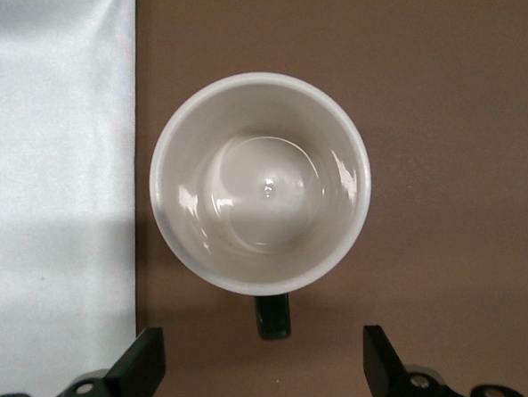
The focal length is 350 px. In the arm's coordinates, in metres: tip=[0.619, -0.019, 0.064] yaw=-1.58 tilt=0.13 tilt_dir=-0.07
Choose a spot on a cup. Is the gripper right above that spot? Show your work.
Cup: pixel (260, 167)
Going straight down, the gripper lands at: (269, 298)
Offset right in the picture ~ -0.005 m
Offset up in the picture ~ 0.086 m
Picture right, in the arm's axes = (cos(yaw), sin(yaw)) = (cos(-1.58), sin(-1.58)) = (-0.009, -1.000)
Picture up, in the arm's axes = (-sin(yaw), cos(yaw)) = (1.000, -0.009)
Move = offset right * picture right + offset up * picture up = -0.005 * (-0.009, -1.000) + 0.086 * (1.000, -0.009) = (0.086, 0.004) m
Target = tip + move = (0.619, -0.019) + (0.086, 0.004) = (0.705, -0.015) m
Length of the move = sqrt(0.086**2 + 0.004**2) = 0.086 m
Lined up (within 0.02 m)? 0.086 >= 0.02, so no
